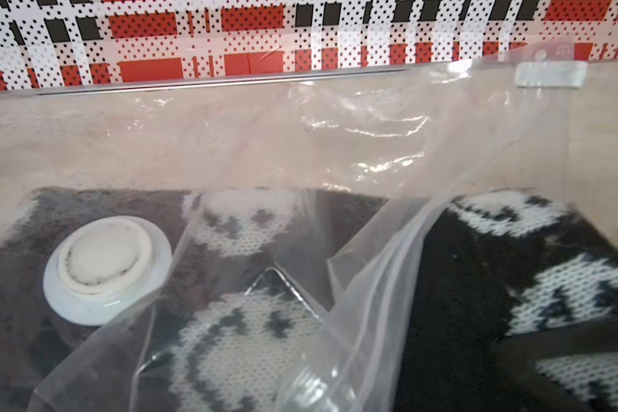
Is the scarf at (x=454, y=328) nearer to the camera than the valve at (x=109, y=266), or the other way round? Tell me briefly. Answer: Going with the scarf.
